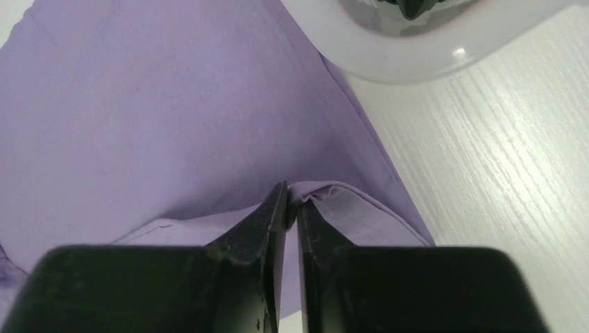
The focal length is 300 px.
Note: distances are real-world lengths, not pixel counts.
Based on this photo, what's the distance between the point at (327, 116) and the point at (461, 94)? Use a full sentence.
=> distance from the point at (327, 116) to the point at (461, 94) is roughly 8.4 cm
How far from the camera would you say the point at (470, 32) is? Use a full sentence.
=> The photo places the point at (470, 32) at a depth of 8.8 cm.
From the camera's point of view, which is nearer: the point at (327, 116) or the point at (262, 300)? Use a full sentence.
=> For the point at (327, 116) versus the point at (262, 300), closer to the camera is the point at (262, 300).
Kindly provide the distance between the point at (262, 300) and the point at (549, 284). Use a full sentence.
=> A straight line from the point at (262, 300) to the point at (549, 284) would be 20.3 cm long.
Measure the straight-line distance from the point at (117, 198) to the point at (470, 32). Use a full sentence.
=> The distance of the point at (117, 198) from the point at (470, 32) is about 30.5 cm.
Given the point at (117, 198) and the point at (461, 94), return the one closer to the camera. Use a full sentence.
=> Comparing the point at (117, 198) with the point at (461, 94), the nearer to the camera is the point at (461, 94).
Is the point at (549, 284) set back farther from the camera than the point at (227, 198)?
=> nope
